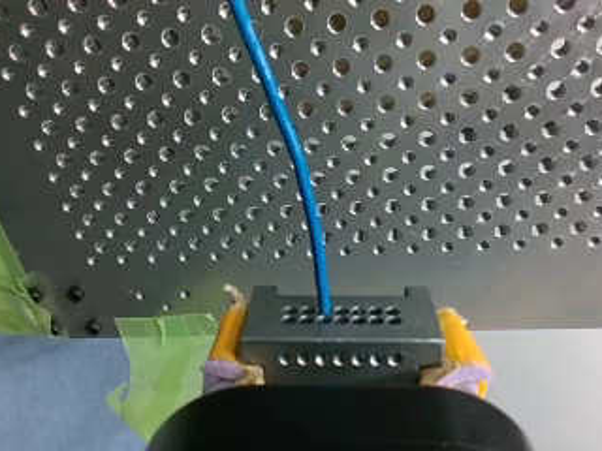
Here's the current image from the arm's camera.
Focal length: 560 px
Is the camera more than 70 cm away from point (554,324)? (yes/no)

no

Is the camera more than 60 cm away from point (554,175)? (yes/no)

no

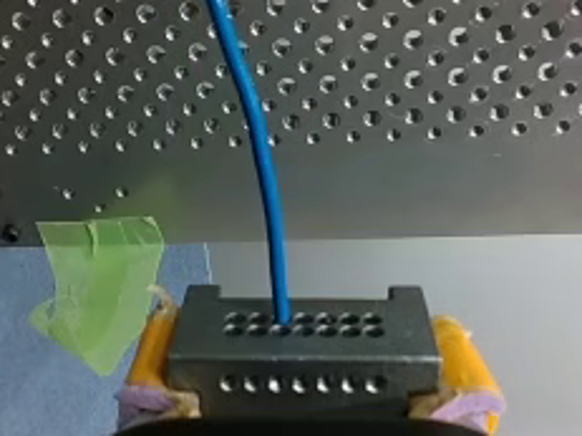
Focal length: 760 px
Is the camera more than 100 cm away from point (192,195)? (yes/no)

no

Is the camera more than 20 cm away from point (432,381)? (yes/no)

no

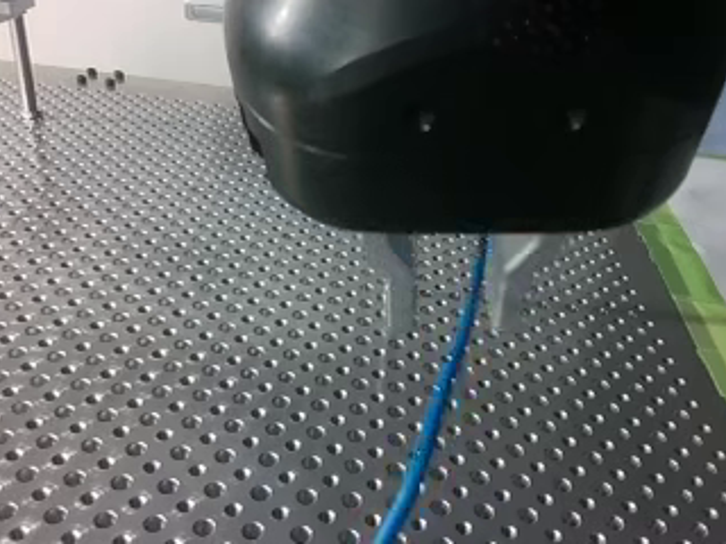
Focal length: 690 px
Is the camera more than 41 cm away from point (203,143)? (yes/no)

yes

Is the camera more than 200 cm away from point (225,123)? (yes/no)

no

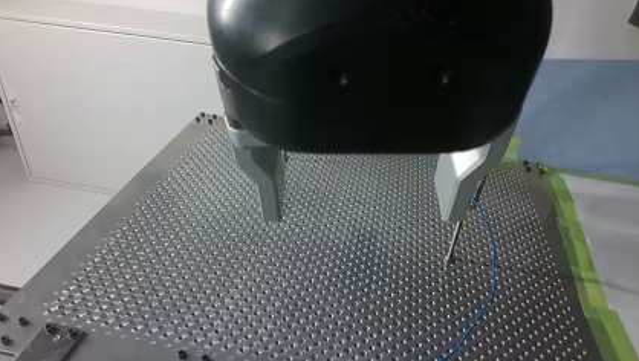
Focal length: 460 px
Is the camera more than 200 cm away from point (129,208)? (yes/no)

no

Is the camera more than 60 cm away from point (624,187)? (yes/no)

yes

